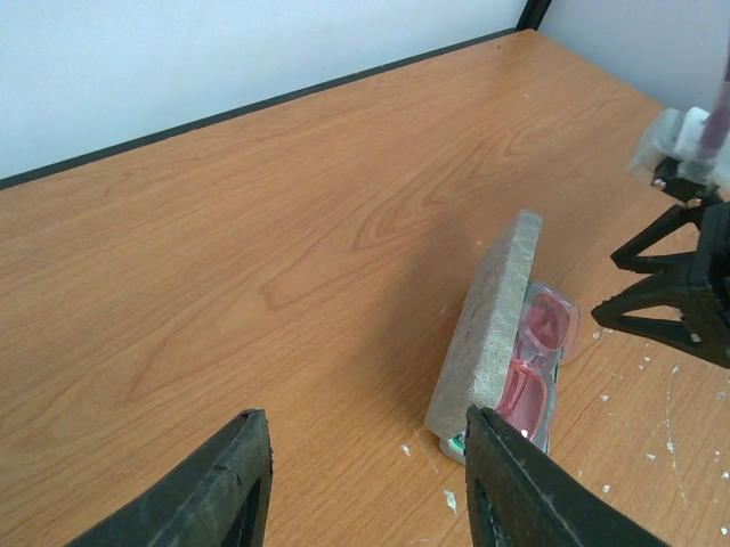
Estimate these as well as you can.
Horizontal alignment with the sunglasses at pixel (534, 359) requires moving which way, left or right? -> Right for the sunglasses at pixel (534, 359).
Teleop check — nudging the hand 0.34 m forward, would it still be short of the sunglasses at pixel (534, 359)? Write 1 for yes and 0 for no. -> 0
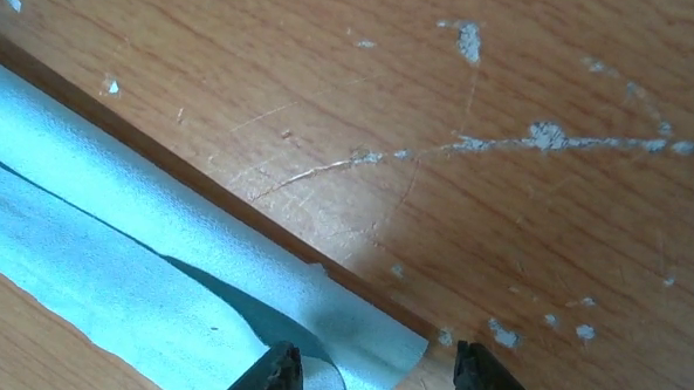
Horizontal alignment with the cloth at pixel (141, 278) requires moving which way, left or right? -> Left for the cloth at pixel (141, 278).
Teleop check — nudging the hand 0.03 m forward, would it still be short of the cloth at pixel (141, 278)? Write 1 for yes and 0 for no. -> 0
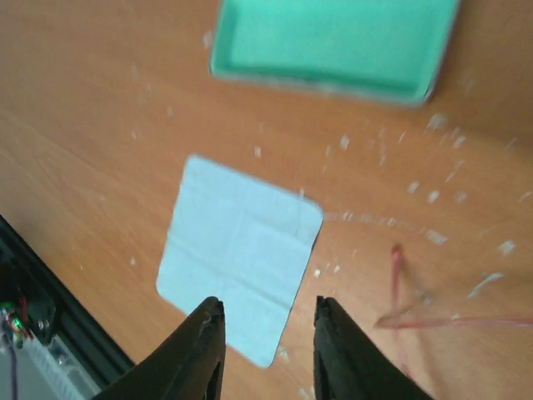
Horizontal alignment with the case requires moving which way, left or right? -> Right for the case.
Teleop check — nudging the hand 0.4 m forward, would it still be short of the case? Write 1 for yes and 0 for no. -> 0
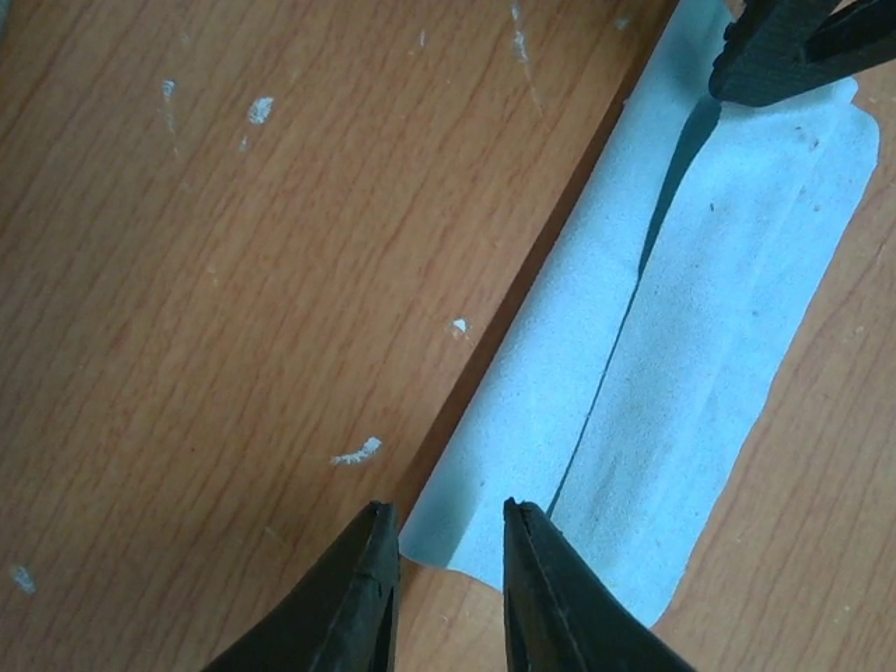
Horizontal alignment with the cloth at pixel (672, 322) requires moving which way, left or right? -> Right for the cloth at pixel (672, 322).
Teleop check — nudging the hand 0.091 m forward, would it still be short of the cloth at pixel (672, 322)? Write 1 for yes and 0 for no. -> 0
